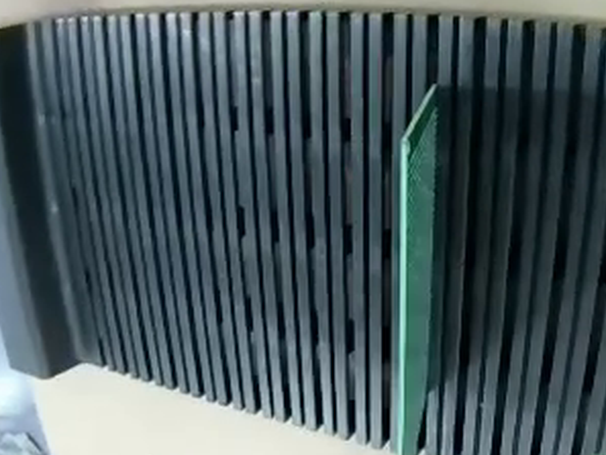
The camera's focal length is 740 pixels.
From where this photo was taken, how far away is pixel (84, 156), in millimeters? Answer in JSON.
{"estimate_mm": 330}
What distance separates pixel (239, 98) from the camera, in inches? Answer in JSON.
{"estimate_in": 11.1}
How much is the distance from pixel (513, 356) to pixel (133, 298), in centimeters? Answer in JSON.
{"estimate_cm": 17.8}
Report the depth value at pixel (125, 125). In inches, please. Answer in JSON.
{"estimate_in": 12.2}
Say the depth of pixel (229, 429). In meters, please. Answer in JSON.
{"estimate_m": 0.380}
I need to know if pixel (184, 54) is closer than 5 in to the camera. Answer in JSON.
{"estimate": false}
